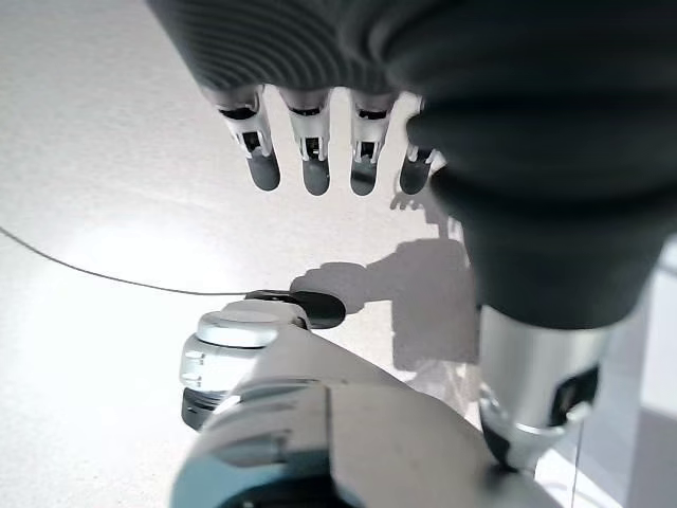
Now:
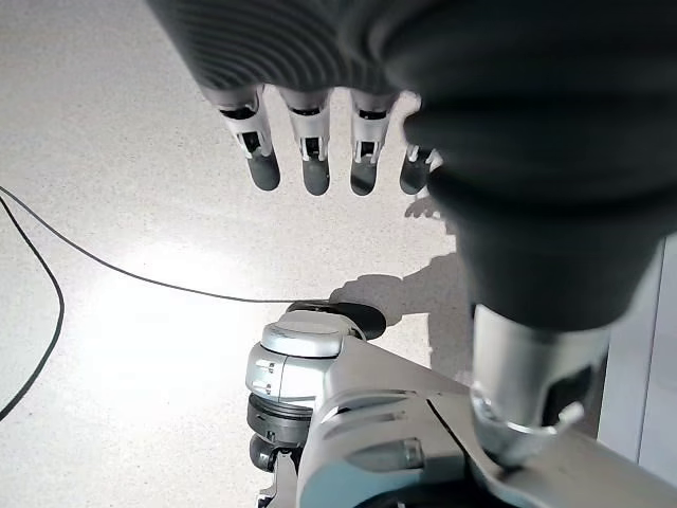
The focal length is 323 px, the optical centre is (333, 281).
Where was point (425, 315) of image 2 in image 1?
[388, 303]
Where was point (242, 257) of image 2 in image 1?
[195, 244]
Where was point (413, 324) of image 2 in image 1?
[374, 312]
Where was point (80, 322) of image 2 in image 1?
[18, 313]
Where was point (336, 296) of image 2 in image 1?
[296, 285]
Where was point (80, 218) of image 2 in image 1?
[14, 201]
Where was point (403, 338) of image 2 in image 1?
[363, 326]
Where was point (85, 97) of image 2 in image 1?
[16, 68]
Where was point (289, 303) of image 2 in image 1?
[246, 294]
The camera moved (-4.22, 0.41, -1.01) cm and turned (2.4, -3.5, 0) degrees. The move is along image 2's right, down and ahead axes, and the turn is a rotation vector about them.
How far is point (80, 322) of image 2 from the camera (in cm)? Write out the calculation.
Match in image 1: (18, 313)
Lens distortion: small
With the camera's turn undone = (18, 313) rotated by (-2.4, 3.5, 0) degrees = (53, 325)
Shift in x = 53 − 80 = -27 px
Pixels from centre = 53 − 333 = -280 px
Depth = (focal length × move right − pixels from centre × move ahead) / shift = (323 × (-4.22) − (-280) × (-1.01)) / (-27) = (-1363.06 − 282.8) / (-27) = -1645.86 / (-27) = 61.0 cm
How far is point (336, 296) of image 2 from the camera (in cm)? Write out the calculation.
Match in image 1: (296, 285)
Lens distortion: small
With the camera's turn undone = (296, 285) rotated by (-2.4, 3.5, 0) degrees = (316, 298)
Shift in x = 316 − 336 = -20 px
Pixels from centre = 316 − 333 = -17 px
Depth = (focal length × move right − pixels from centre × move ahead) / shift = (323 × (-4.22) − (-17) × (-1.01)) / (-20) = (-1363.06 − 17.17) / (-20) = -1380.23 / (-20) = 69.0 cm
